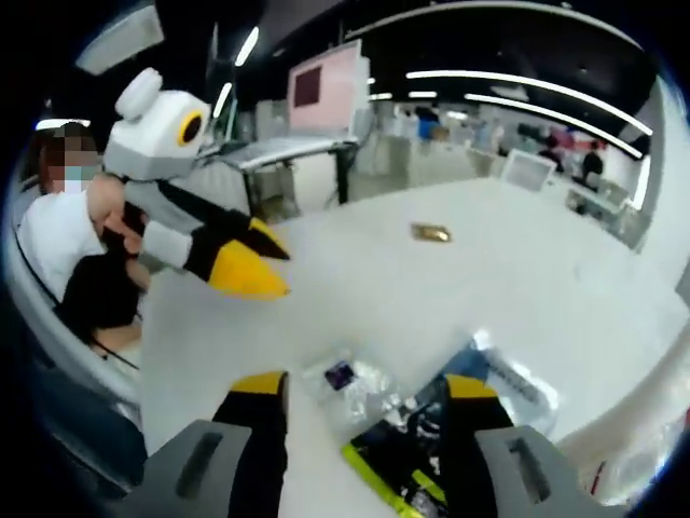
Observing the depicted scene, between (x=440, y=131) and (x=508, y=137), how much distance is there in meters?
1.916

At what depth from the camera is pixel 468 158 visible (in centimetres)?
204.7

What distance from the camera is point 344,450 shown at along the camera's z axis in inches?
4.55

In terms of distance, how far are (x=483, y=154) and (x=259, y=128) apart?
3570 mm

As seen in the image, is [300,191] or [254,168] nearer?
[254,168]

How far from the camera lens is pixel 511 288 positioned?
9.65 inches

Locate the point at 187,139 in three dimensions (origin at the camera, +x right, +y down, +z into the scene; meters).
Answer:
(-0.124, -0.093, 0.109)

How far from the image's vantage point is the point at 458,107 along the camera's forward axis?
3.090m

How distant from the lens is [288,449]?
0.379ft

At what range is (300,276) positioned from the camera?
27.1 centimetres

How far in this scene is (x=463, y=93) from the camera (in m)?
2.888

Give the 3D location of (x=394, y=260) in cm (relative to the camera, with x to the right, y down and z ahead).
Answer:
(4.5, -1.2, 29.7)

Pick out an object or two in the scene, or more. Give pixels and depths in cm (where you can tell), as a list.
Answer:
- seated person (76, 248)
- clear sachet (352, 389)
- dark packet (415, 442): 11.8 cm

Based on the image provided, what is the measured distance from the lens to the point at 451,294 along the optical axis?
0.796ft

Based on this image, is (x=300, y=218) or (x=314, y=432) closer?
(x=314, y=432)

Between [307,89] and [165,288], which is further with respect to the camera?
[307,89]

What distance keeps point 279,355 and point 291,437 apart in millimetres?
75
